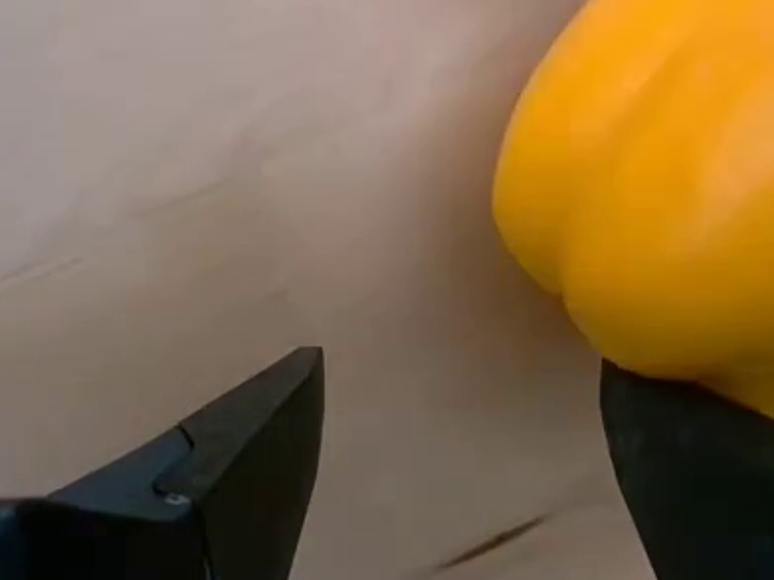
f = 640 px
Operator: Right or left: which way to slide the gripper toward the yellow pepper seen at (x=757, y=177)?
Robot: right
